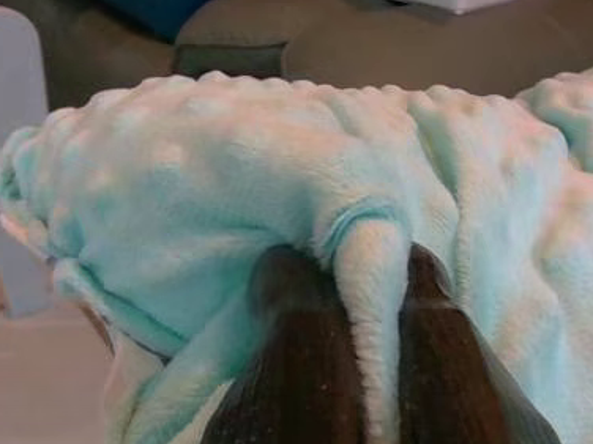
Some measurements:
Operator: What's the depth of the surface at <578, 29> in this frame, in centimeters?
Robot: approx. 94.1 centimetres
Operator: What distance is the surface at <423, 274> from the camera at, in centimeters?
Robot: approx. 8.4 centimetres
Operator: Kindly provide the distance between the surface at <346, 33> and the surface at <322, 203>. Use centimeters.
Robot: approx. 76.7 centimetres
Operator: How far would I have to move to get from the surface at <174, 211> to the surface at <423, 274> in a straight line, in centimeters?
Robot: approx. 5.1 centimetres
